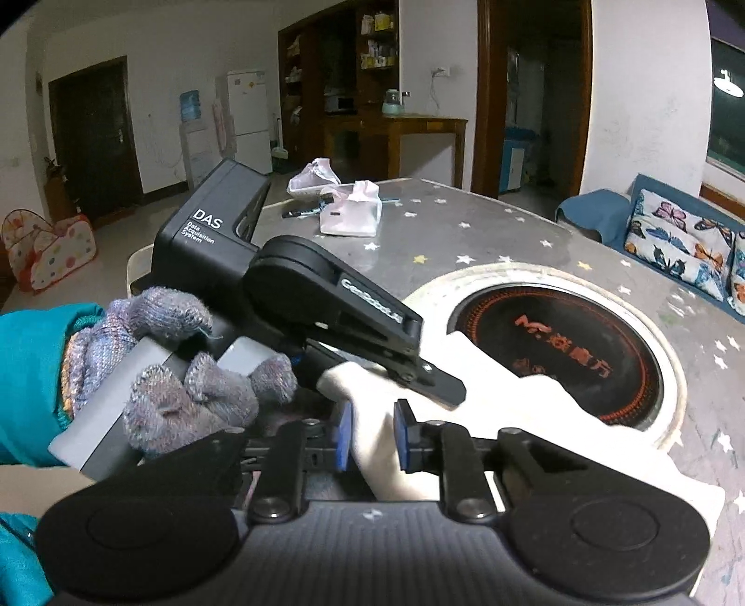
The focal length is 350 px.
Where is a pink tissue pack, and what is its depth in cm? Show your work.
Position in the image: (349, 210)
Endpoints: (325, 207), (381, 210)
Size in the image = √((381 − 325)² + (210 − 207)²) = 56 px
Actual size ≈ 8.3 cm
Depth = focal length × actual size ÷ size in the image = 350 × 8.3 ÷ 56 = 51.9 cm
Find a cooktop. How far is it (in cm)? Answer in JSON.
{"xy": [559, 350], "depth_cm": 30.4}
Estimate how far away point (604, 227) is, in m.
1.15
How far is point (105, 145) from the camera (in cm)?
282.7
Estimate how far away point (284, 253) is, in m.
0.14
